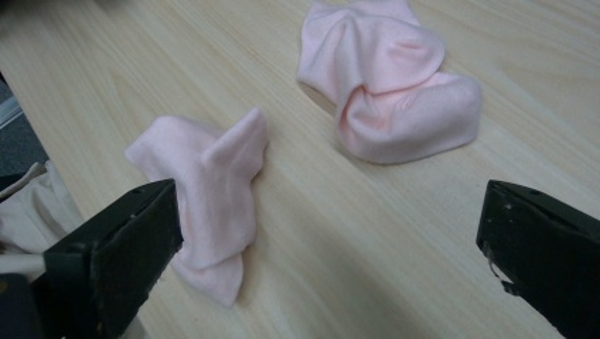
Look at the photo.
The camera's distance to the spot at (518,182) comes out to 0.150 m.
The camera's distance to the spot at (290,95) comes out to 0.190 m.
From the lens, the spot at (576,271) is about 0.061 m away.
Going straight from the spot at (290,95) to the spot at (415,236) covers 0.108 m.
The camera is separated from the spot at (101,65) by 0.228 m.
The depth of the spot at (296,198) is 0.167 m.
